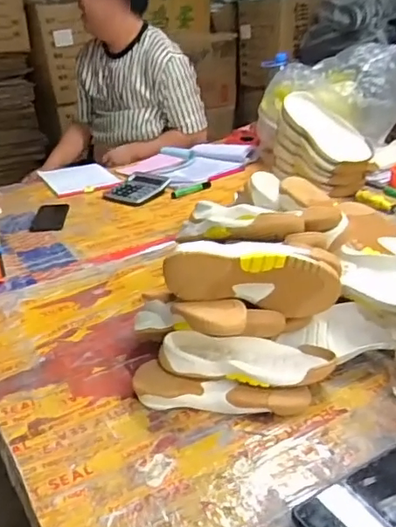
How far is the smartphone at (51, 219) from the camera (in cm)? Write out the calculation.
Edge pixels: (29, 230), (69, 205)
Real size across the line of sight ≈ 11.9 cm
Size in pixels = sqrt((69 - 29)^2 + (230 - 205)^2) = 47 px
Focal length ≈ 550 px
Depth = focal length * real size / size in pixels = 550 * 11.9 / 47 = 139.3 cm
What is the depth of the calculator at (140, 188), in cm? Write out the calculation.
Edge pixels: (103, 197), (169, 179)
Real size across the line of sight ≈ 18.5 cm
Size in pixels = sqrt((169 - 103)^2 + (197 - 179)^2) = 68 px
Depth = focal length * real size / size in pixels = 550 * 18.5 / 68 = 149.6 cm
